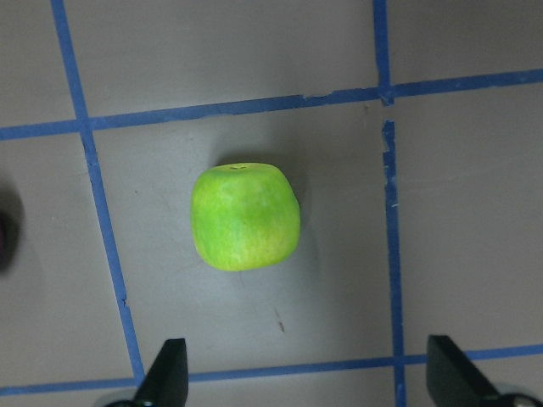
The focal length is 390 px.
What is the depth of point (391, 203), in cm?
32.4
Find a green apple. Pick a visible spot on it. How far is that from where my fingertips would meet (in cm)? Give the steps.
Where the fingertips would meet: pixel (304, 346), depth ≈ 16.0 cm
Green apple: pixel (243, 203), depth ≈ 25.3 cm
Forward = object depth − fingertip depth = 25.3 − 16.0 = 9.3 cm
Right of the fingertips ≈ -3.2 cm
Down from the fingertips ≈ -5.8 cm
Straight-line distance = √(forward² + right² + down²) = √(9.3² + (-3.2)² + (-5.8)²) = 11.4 cm
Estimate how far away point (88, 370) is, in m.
0.37
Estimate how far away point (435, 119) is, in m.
0.31
